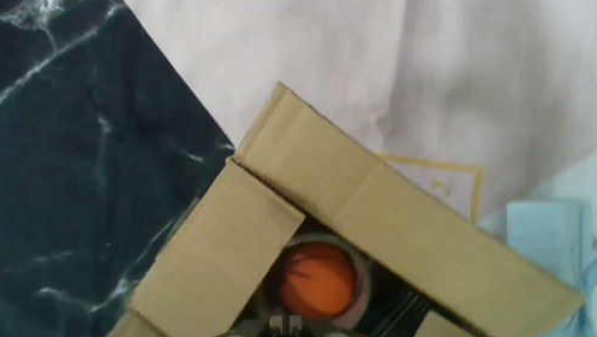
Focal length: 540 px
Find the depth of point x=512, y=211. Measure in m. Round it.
0.33
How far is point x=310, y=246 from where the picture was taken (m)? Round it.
0.41
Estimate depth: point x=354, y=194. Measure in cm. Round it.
30
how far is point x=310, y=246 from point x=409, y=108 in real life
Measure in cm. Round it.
15
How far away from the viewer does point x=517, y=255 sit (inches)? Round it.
11
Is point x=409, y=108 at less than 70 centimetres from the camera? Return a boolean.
true
